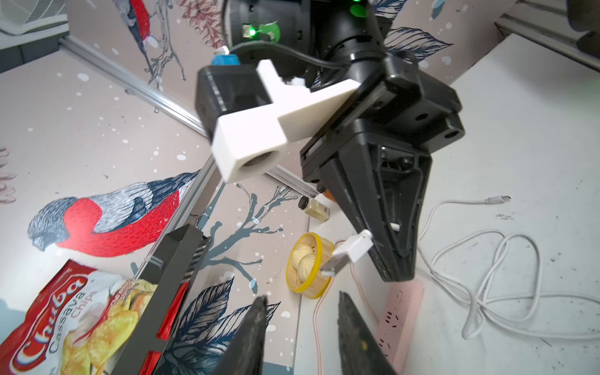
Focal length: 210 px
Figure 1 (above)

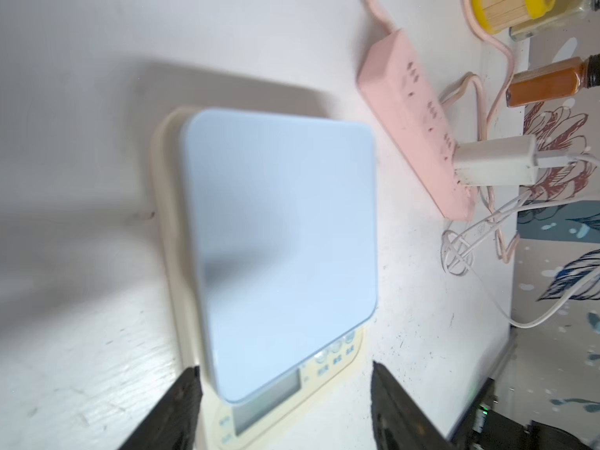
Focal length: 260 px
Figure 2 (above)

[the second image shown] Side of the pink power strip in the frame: right.
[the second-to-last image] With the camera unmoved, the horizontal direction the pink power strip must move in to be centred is left.
